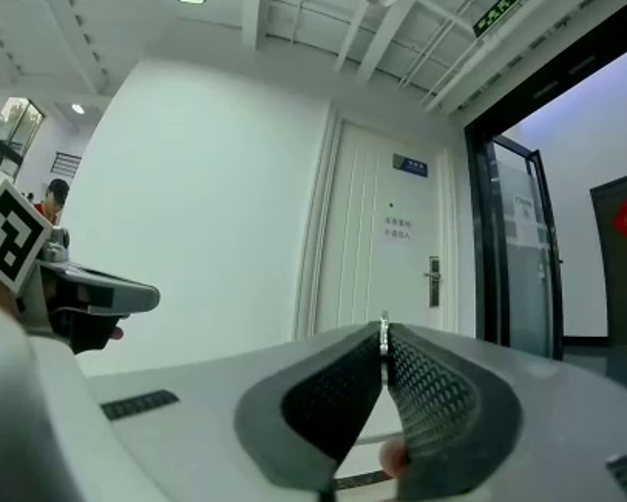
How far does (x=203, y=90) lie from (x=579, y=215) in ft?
15.405

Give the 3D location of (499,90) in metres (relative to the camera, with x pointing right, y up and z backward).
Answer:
(1.405, 1.271, -1.171)

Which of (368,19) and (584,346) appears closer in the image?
(368,19)

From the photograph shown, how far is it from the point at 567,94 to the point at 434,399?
5213 mm

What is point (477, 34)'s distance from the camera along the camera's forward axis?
2.125 ft

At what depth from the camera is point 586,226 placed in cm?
188.3

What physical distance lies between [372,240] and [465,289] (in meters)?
0.767

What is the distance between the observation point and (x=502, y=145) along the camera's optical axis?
1438 mm

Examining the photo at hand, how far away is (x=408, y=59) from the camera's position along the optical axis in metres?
1.333

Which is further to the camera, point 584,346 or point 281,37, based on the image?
point 584,346

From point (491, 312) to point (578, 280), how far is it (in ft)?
8.665

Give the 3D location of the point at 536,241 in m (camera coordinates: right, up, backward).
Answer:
(1.800, 0.009, -1.355)

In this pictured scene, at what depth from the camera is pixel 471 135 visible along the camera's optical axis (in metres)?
1.540

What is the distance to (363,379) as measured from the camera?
9.7 cm

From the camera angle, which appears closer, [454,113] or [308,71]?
[308,71]

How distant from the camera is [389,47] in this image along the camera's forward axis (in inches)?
50.09

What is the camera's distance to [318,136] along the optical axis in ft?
4.509
